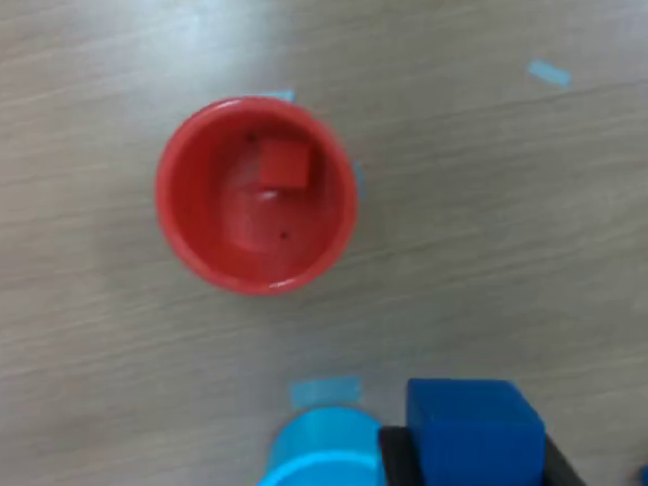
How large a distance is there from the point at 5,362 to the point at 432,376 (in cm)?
25.9

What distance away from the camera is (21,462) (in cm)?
41.8

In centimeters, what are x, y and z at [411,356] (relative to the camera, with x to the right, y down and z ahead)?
(5.4, 7.0, 40.5)

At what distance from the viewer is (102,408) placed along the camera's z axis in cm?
41.1

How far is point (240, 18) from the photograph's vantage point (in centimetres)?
36.9

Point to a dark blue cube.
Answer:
(473,436)

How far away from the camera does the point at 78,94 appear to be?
0.377 meters

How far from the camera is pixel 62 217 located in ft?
1.279

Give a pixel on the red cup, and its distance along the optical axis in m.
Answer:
(256, 196), 0.381 m

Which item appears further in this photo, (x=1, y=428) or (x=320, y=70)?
(x=1, y=428)

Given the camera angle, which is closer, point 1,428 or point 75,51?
point 75,51

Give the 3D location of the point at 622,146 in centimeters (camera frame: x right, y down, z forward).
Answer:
(17.1, -5.5, 38.2)

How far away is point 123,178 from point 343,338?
161 millimetres

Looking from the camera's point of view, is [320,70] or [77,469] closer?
[320,70]

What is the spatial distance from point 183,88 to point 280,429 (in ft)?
0.701

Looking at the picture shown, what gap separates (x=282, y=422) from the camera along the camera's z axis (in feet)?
1.354

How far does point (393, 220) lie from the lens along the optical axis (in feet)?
1.278

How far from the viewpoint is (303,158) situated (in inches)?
13.78

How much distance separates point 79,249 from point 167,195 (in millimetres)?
112
